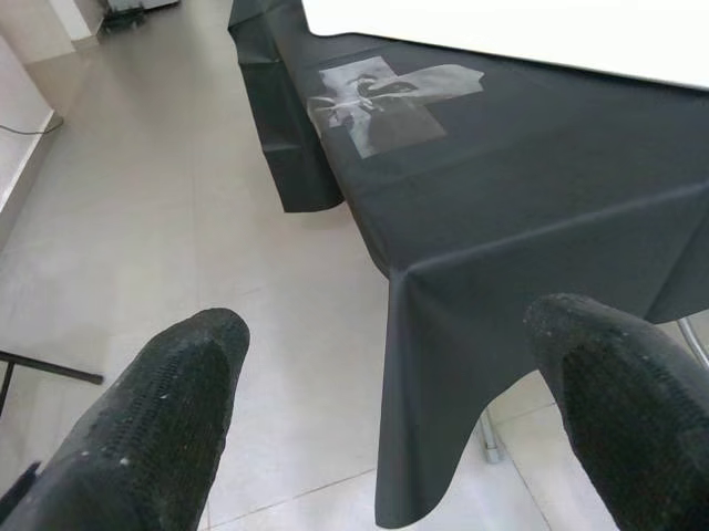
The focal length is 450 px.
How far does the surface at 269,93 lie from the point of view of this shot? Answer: The distance from the camera to the surface at 269,93 comes out to 97.0 centimeters.
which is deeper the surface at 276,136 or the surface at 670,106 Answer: Ranking the surface at 276,136 and the surface at 670,106 by depth, the farther comes out as the surface at 276,136.
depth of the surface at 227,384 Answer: The distance between the lens and the surface at 227,384 is 8.4 centimeters.
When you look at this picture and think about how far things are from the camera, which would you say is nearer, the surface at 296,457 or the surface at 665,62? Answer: Measured from the camera, the closer of the surface at 296,457 and the surface at 665,62 is the surface at 665,62.
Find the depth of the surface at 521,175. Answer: The distance from the camera to the surface at 521,175 is 27.8 centimeters.
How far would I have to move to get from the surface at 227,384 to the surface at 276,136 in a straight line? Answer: The actual distance between the surface at 227,384 and the surface at 276,136 is close to 103.1 centimeters.
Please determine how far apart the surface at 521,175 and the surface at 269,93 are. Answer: The Euclidean distance from the surface at 521,175 to the surface at 269,93 measures 81.5 centimeters.
